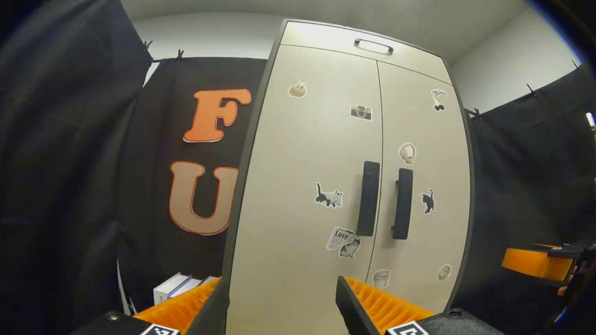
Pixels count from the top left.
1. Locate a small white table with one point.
I don't see any small white table in this image.
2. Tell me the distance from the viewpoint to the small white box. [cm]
40.4cm
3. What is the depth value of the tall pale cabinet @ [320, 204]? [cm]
37.0cm
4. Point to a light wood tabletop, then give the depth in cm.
This image doesn't seem to have a light wood tabletop in it.
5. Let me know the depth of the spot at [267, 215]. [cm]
35.9cm
